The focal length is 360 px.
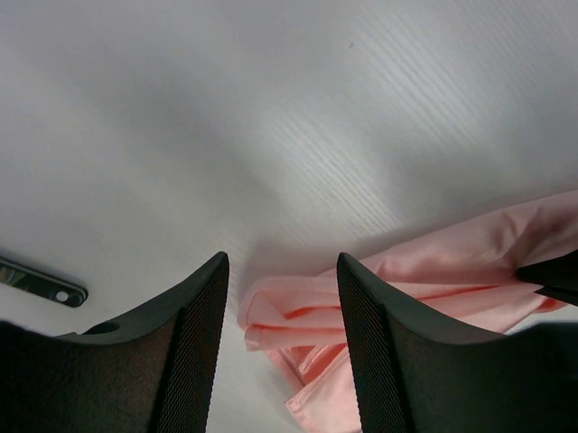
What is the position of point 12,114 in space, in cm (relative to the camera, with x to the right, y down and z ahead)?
(-15.2, -5.7, 19.2)

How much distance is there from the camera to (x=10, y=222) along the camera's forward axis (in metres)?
0.204

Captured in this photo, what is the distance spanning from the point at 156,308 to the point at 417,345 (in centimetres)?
6.1

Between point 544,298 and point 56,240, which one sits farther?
point 544,298

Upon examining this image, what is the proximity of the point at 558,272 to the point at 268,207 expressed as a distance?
18.5 cm

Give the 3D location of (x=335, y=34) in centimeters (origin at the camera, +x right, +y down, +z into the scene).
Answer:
(2.6, -10.6, 20.3)

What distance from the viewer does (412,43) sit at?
0.210 metres

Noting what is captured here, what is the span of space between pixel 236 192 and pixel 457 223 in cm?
15.0

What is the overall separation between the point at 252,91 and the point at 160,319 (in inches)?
6.23

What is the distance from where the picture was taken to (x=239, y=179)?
215 mm

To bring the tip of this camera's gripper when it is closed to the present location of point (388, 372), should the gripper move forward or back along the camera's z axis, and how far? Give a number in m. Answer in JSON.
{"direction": "back", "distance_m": 0.073}

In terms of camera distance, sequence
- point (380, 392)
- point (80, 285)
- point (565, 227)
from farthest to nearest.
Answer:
point (565, 227) > point (80, 285) > point (380, 392)

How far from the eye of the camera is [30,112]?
0.633 ft

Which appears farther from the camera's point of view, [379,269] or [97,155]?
[379,269]

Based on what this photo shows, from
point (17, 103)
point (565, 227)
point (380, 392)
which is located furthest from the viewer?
point (565, 227)

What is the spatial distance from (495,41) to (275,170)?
0.514ft

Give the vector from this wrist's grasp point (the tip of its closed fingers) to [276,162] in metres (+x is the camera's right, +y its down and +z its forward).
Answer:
(-0.005, -0.052, 0.067)

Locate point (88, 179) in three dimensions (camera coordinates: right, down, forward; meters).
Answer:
(-0.117, -0.022, 0.204)

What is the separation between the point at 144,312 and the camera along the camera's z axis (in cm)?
8.5

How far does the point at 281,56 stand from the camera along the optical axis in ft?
0.663

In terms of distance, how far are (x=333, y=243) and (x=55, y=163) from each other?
0.565 feet

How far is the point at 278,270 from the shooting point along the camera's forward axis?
232 mm

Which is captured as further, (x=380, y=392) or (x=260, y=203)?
(x=260, y=203)

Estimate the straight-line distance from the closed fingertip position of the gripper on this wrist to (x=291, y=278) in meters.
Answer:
0.087

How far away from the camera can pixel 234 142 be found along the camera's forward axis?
0.688 ft

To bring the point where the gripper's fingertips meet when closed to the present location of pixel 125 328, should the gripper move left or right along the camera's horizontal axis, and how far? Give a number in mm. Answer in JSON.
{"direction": "left", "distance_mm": 30}

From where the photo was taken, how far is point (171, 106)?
20.1 cm
